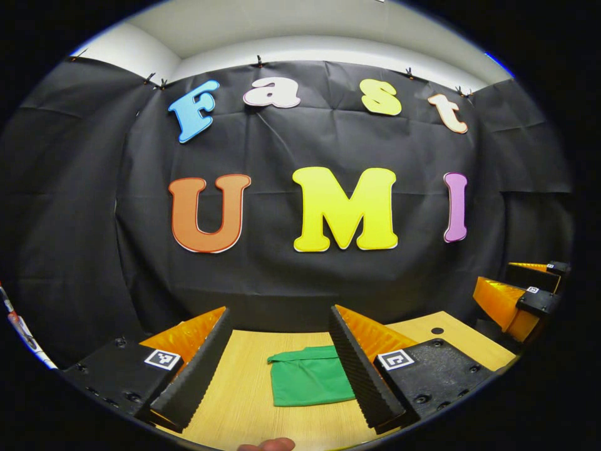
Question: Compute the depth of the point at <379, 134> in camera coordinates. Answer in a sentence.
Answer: Along the camera's viewing axis, the point at <379, 134> is 60.5 cm out.

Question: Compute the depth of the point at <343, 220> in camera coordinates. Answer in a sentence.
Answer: Along the camera's viewing axis, the point at <343, 220> is 58.0 cm out.

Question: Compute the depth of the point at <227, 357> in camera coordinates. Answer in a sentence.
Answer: Along the camera's viewing axis, the point at <227, 357> is 43.5 cm out.

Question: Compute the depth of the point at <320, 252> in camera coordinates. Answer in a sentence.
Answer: Along the camera's viewing axis, the point at <320, 252> is 58.4 cm out.

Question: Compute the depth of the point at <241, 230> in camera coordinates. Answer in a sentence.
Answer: Along the camera's viewing axis, the point at <241, 230> is 59.8 cm out.

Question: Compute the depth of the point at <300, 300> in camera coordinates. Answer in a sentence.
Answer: Along the camera's viewing axis, the point at <300, 300> is 58.3 cm out.

